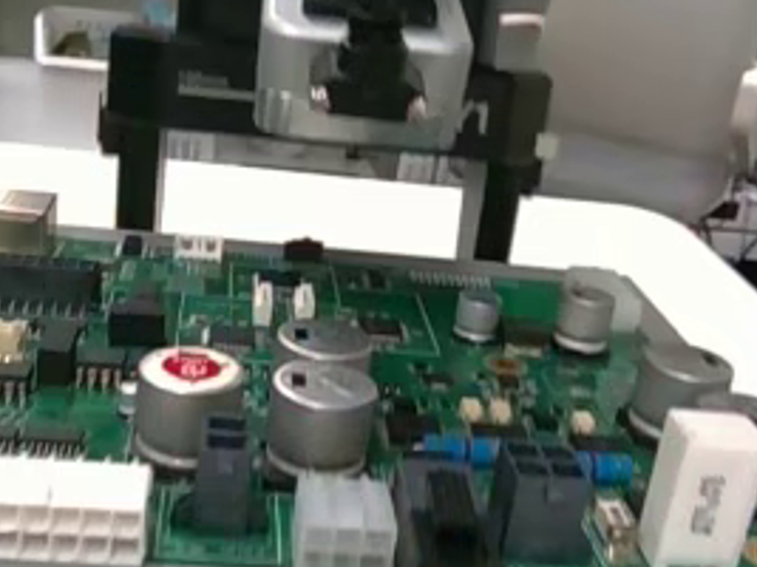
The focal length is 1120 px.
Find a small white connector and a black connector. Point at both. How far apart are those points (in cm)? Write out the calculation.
Small white connector: pixel (333, 525), depth ≈ 16.5 cm
Black connector: pixel (438, 514), depth ≈ 16.0 cm
Offset in the image plane ≈ 1.5 cm
Depth offset = 16.5 - 16.0 = 0.5 cm
Total distance = √(offset in the image plane² + depth offset²) = √(1.5² + 0.5²) = 1.6 cm
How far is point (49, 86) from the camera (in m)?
2.649
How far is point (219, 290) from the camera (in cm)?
27.1
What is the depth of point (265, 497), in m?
0.185
